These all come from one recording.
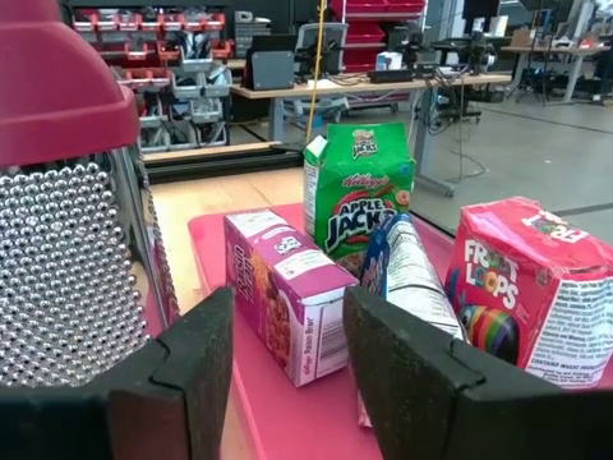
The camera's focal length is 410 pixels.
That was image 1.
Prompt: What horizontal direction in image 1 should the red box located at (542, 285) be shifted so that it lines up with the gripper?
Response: left

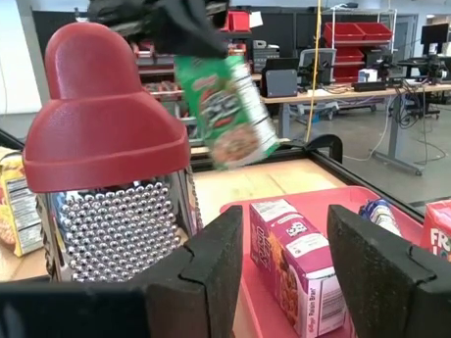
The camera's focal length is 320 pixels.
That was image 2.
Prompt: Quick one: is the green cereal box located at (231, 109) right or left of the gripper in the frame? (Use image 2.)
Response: left

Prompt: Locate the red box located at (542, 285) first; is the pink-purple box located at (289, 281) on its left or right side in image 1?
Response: left

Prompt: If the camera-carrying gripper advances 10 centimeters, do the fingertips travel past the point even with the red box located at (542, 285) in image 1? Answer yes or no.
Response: yes

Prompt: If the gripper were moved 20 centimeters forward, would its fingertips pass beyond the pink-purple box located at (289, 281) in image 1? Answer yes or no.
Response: yes

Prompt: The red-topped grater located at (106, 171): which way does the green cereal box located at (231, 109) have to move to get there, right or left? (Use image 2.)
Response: left

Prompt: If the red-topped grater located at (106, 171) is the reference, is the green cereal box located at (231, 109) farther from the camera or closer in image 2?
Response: farther

